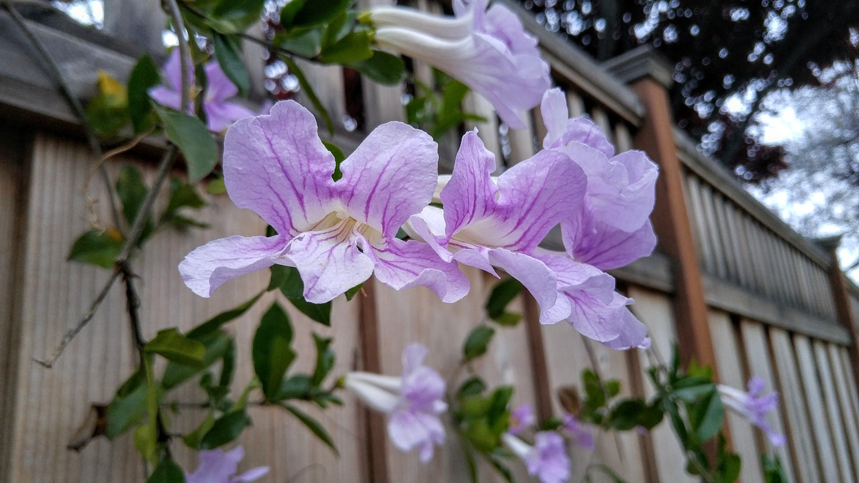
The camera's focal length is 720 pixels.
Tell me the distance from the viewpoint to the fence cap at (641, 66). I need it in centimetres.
152.9 centimetres
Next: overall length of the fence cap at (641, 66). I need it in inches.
6.0 inches
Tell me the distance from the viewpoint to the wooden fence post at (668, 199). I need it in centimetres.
141.6 centimetres
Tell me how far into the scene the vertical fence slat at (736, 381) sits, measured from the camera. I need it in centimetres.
158.6 centimetres
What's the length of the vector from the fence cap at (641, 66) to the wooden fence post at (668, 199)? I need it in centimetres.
31.0 centimetres
